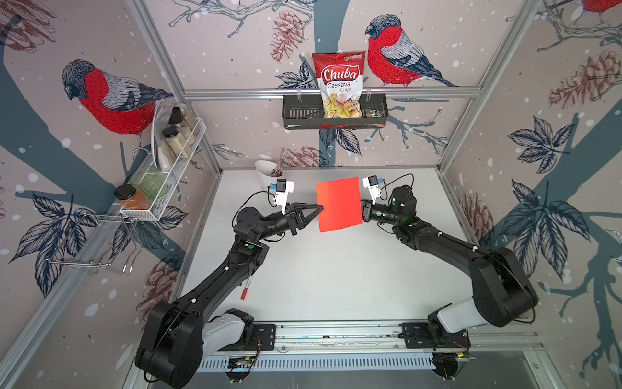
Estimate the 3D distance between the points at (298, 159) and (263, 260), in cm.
71.1
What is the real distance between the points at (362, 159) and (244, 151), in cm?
61.6
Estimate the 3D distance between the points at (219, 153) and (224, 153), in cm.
2.7
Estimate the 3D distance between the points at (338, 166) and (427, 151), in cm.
46.9
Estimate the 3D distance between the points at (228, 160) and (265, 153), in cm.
20.6
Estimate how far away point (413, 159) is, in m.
1.254
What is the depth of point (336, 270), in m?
0.897
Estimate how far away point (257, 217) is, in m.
0.568
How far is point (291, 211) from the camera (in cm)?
60.9
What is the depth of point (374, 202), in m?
0.739
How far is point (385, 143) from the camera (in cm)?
119.8
